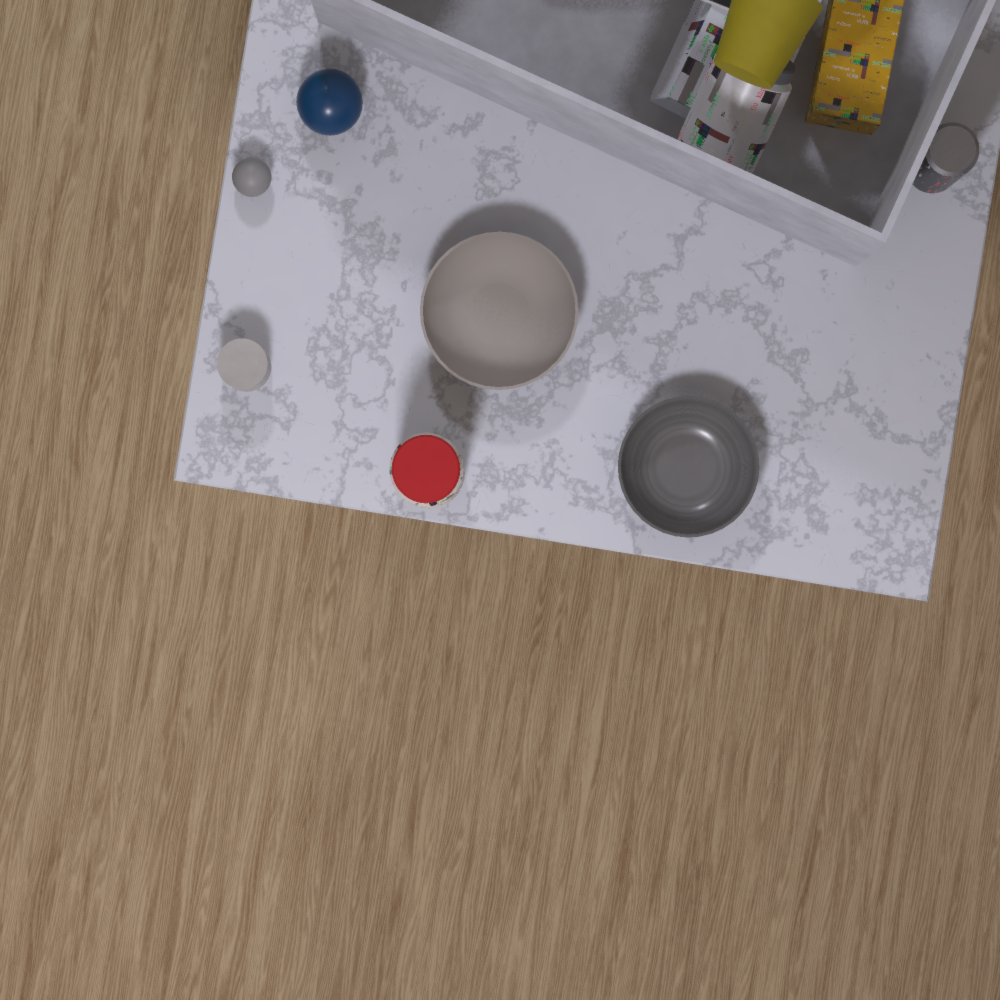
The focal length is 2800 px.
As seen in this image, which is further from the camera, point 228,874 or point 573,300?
point 228,874

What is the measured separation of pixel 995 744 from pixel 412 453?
4.403 feet

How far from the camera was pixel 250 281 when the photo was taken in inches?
111.67

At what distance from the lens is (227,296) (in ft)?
9.305

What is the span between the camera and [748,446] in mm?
2803

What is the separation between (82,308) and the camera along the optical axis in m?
3.753

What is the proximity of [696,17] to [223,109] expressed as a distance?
1134mm

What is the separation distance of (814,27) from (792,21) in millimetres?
233

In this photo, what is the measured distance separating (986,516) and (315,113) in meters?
1.342

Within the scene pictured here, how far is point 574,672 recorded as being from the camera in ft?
12.284

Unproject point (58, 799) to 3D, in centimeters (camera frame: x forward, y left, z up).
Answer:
(374.1, 59.1, -40.1)

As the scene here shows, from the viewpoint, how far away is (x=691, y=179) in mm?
2760

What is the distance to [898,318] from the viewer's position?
2836mm

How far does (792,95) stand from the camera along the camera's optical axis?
2837 mm

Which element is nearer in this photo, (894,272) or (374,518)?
(894,272)

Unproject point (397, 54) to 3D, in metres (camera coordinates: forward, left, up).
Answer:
(2.818, 0.103, 0.449)

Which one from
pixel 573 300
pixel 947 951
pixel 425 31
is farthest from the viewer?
pixel 947 951
